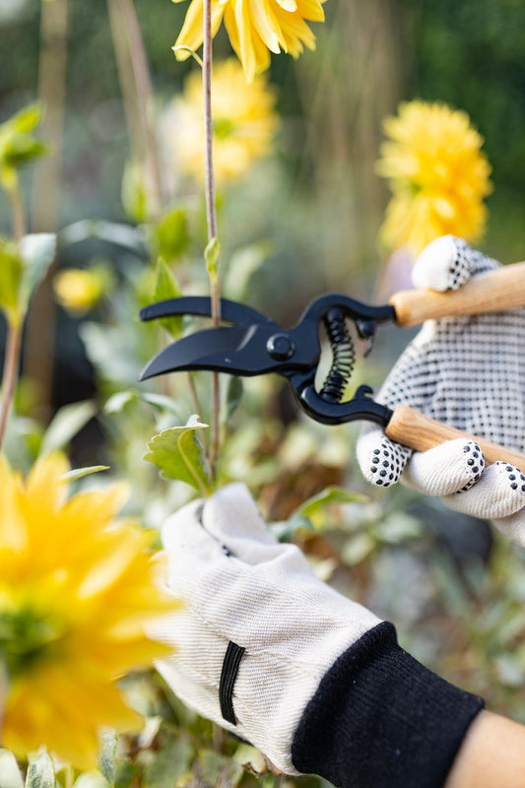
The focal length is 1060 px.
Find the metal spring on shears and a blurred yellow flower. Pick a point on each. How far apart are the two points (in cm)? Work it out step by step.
Metal spring on shears: at (338, 356), depth ≈ 50.3 cm
Blurred yellow flower: at (432, 175), depth ≈ 64.8 cm
Offset in the image plane ≈ 13.4 cm
Depth offset = 64.8 − 50.3 = 14.5 cm
Total distance = √(offset in the image plane² + depth offset²) = √(13.4² + 14.5²) = 19.7 cm
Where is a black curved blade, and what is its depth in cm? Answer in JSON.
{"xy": [217, 353], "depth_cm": 48.6}
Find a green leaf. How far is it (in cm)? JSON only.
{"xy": [104, 234], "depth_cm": 65.6}
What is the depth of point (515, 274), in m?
0.51
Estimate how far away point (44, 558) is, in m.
0.37
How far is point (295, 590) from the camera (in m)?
0.46
